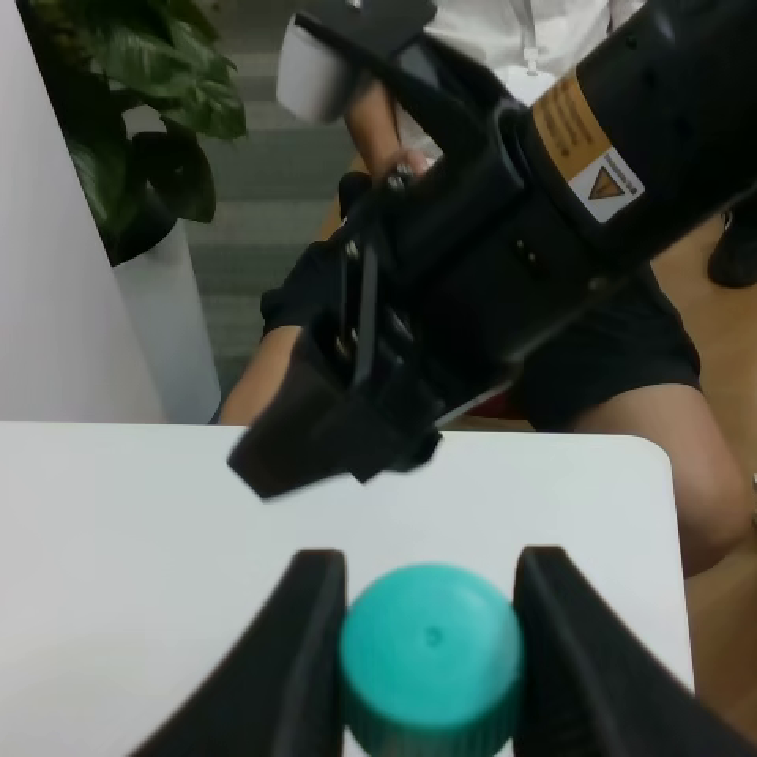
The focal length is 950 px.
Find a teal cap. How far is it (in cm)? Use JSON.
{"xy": [431, 637], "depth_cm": 10.5}
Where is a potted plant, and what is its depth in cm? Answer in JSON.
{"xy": [111, 55], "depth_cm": 126.5}
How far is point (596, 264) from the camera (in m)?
0.27
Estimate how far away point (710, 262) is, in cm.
221.9
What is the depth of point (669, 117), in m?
0.24
